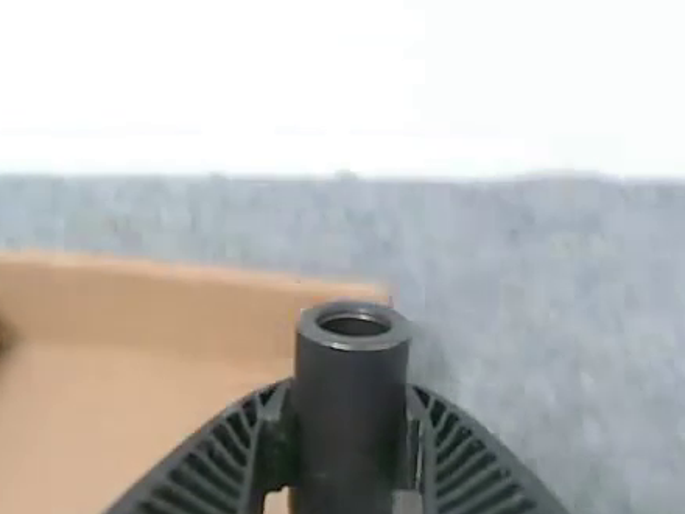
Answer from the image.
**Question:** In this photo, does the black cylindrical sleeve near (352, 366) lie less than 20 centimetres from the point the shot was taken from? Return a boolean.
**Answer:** True

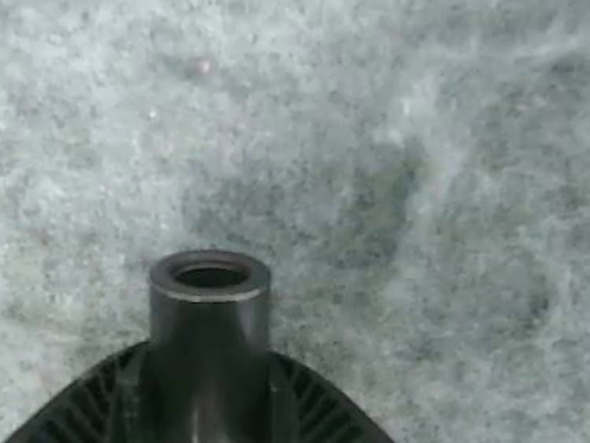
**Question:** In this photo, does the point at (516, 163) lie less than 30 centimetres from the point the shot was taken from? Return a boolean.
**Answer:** True

